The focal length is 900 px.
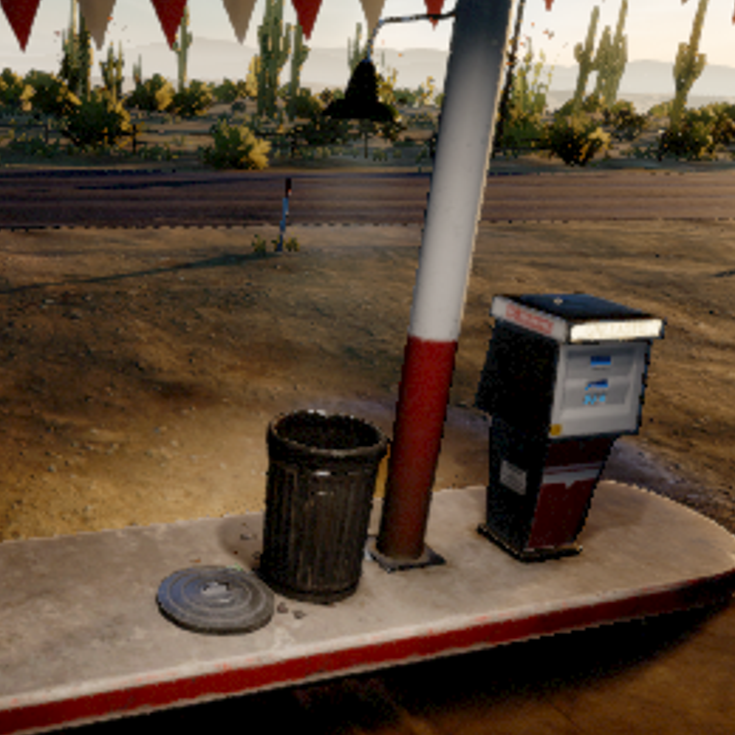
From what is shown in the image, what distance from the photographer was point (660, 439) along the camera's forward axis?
346 inches

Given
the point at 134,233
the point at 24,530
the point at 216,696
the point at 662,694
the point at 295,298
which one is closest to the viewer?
the point at 216,696

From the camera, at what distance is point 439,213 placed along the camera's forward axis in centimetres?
494

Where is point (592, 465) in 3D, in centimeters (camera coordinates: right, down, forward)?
(127, 60, 575)

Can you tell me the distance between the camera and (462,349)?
10.4 meters

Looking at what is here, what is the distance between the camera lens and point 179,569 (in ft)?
16.5

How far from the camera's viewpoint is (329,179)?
23927 millimetres

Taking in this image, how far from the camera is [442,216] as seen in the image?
4.94 meters

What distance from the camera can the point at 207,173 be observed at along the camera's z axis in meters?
23.5

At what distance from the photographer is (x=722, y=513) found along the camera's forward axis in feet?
24.5

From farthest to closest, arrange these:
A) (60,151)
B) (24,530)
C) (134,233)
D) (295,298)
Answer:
(60,151) → (134,233) → (295,298) → (24,530)

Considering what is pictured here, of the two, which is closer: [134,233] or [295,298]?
[295,298]

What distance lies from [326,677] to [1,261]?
8946mm

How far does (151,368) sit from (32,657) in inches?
188

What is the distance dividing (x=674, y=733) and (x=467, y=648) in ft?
3.38

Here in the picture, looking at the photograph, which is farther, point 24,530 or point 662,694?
point 24,530

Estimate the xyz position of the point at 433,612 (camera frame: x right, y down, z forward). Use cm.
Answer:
(33, 134, 503)

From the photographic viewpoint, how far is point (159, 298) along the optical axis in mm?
10889

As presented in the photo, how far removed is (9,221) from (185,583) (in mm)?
11212

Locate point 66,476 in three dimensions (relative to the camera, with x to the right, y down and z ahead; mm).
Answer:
(-2226, 804, 6346)

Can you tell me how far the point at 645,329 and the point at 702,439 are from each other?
3791mm

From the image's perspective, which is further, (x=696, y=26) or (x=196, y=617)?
(x=696, y=26)

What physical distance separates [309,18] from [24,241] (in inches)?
321
